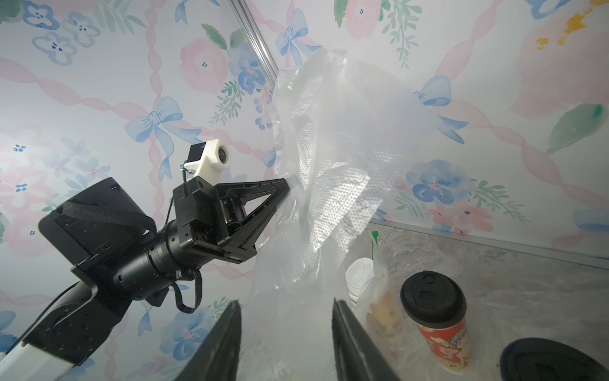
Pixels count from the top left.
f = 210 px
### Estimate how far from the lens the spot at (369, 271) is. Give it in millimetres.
430 mm

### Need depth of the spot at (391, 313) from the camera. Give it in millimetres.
431 mm

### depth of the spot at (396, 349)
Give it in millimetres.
464 mm

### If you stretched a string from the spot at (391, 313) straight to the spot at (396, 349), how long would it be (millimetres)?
100 mm

